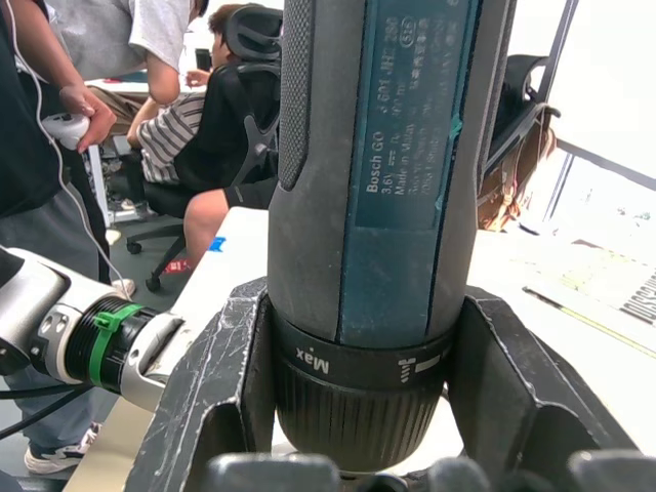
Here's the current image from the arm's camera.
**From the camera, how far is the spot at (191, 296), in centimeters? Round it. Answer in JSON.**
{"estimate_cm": 44}

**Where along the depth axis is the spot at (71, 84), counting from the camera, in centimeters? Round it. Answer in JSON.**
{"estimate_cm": 60}

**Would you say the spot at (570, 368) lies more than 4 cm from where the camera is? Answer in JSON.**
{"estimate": true}

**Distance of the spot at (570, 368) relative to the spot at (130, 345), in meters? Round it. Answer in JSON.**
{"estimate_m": 0.23}

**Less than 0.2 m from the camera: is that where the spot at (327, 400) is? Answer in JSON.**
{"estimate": true}

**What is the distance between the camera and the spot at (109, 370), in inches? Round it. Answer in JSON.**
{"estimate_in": 9}

